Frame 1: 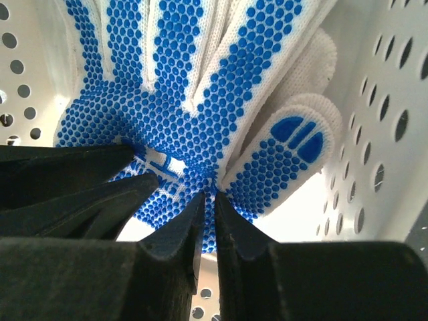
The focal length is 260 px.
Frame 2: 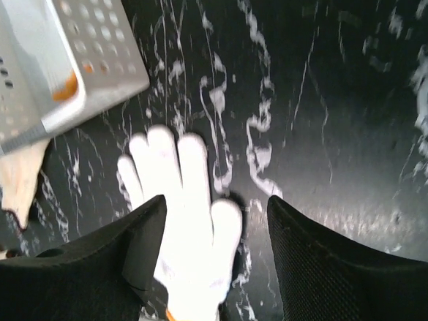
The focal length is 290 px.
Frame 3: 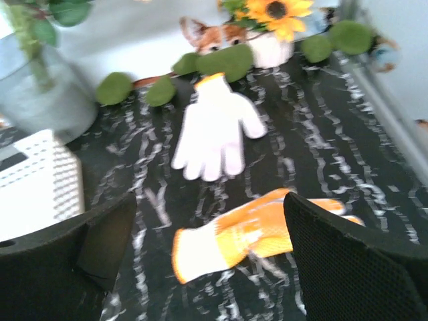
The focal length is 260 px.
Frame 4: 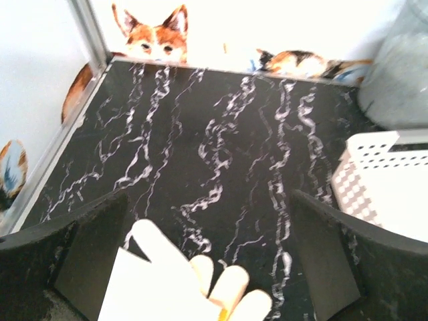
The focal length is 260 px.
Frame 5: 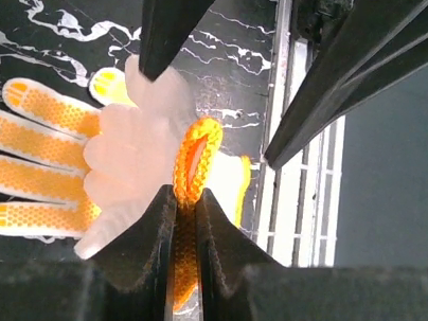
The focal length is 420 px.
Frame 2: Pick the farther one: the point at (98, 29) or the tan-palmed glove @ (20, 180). The tan-palmed glove @ (20, 180)
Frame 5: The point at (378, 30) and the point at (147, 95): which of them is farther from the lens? The point at (147, 95)
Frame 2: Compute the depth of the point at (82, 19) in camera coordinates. ~22 centimeters
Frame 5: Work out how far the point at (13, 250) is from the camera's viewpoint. ~31 centimeters
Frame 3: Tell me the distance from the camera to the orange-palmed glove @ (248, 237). ~30 centimeters
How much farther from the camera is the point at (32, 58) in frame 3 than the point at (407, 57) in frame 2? 24 centimeters
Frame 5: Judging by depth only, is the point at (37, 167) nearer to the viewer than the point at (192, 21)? No
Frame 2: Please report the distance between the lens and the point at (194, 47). ~24 centimeters
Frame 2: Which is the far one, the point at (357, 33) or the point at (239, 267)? The point at (239, 267)
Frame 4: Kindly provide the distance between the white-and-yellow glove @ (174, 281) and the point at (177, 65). ~40 centimeters
